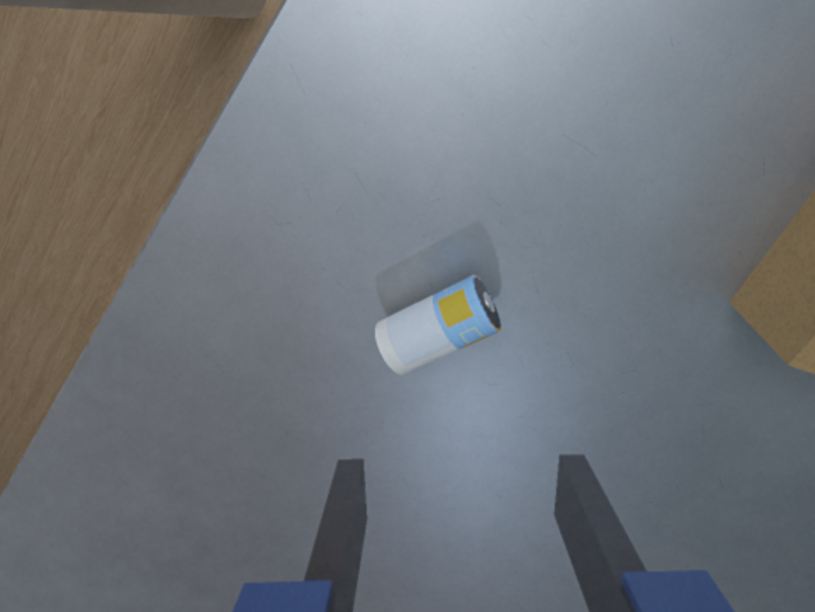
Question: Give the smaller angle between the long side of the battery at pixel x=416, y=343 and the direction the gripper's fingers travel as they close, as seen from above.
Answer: 31°

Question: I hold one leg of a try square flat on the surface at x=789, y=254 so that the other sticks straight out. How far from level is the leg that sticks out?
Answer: 0°

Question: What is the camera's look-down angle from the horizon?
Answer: 60°

